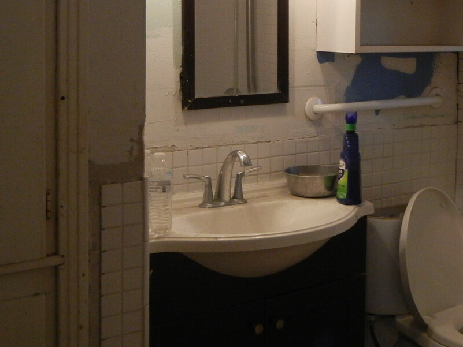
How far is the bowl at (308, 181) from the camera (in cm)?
249.4
